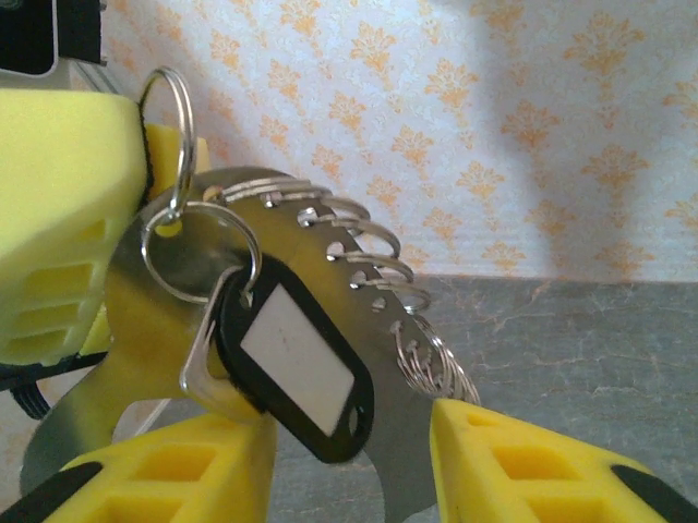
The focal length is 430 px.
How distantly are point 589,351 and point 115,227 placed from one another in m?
0.509

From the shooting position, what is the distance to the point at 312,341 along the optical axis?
82 mm

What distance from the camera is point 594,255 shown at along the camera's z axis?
0.516m

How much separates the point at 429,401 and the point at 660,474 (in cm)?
37.6

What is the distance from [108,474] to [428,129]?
19.60 inches

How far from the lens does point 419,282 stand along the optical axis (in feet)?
2.221

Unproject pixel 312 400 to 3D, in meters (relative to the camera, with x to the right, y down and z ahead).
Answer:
(-0.008, 0.027, 0.081)

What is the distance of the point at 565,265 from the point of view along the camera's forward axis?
1.791 ft

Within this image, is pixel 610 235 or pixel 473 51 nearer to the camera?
pixel 473 51

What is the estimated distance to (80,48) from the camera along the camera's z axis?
140 millimetres

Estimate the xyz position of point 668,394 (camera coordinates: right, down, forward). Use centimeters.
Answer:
(29.8, 13.0, 40.0)

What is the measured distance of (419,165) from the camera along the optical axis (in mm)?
550

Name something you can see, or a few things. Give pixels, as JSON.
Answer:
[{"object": "keyring", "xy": [189, 113]}]

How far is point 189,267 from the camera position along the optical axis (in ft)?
0.229

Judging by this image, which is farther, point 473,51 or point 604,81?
point 473,51

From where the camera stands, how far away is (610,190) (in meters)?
0.452

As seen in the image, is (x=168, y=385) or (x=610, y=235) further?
(x=610, y=235)

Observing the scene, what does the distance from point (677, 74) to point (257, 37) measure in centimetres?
44.6
